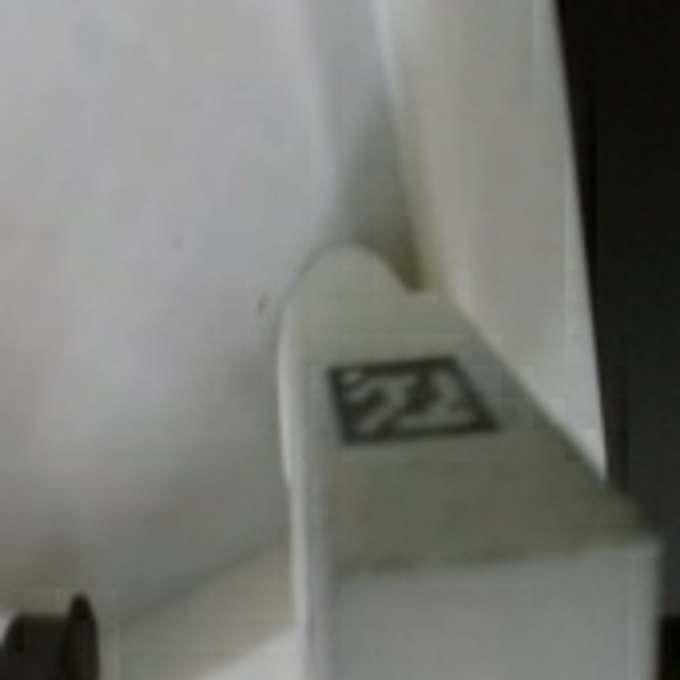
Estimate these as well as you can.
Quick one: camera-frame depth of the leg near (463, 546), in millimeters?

Around 60 millimeters.

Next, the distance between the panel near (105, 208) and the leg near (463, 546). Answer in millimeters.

Around 102 millimeters.

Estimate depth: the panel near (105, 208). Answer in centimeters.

Around 13.6 centimeters.

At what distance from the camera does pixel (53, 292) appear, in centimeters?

Around 13.6 centimeters.

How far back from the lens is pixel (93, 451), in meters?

Around 0.142 meters.

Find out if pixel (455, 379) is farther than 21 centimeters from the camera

No.

